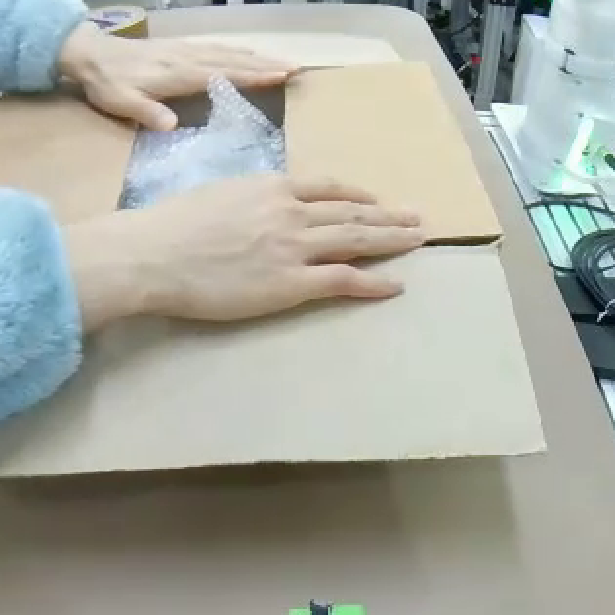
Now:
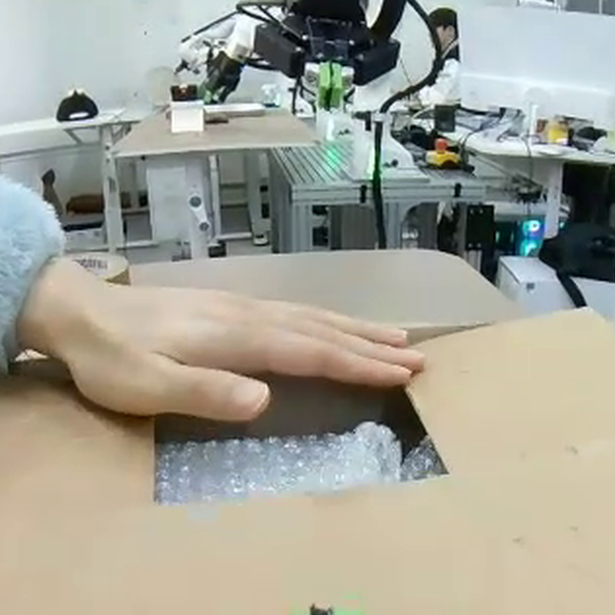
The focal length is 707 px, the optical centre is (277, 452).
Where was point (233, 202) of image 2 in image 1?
out of view
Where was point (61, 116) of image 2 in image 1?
out of view
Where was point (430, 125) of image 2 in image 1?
out of view
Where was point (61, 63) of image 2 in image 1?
out of view
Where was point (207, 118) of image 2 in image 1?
out of view
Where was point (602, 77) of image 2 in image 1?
out of view
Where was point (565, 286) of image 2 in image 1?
hidden
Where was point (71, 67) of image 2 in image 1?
out of view
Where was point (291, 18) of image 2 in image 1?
out of view
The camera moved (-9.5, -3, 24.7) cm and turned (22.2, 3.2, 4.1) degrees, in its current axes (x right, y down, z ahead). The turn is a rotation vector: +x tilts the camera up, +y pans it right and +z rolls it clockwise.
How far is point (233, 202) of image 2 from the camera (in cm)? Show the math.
In image 1: out of view, so can't triangulate
Estimated depth ≈ 410.0 cm
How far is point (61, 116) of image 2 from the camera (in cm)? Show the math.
In image 1: out of view, so can't triangulate
Estimated depth ≈ 270.4 cm
